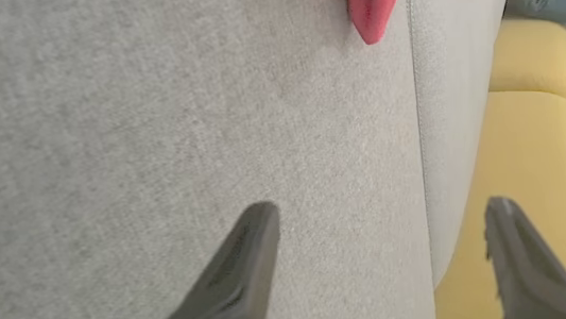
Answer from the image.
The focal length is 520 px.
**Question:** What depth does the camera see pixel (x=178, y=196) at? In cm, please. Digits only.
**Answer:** 15.3

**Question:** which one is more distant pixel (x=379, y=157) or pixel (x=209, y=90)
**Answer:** pixel (x=379, y=157)

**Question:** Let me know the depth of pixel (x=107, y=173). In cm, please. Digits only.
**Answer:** 13.4

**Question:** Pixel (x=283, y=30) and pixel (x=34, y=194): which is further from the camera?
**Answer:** pixel (x=283, y=30)

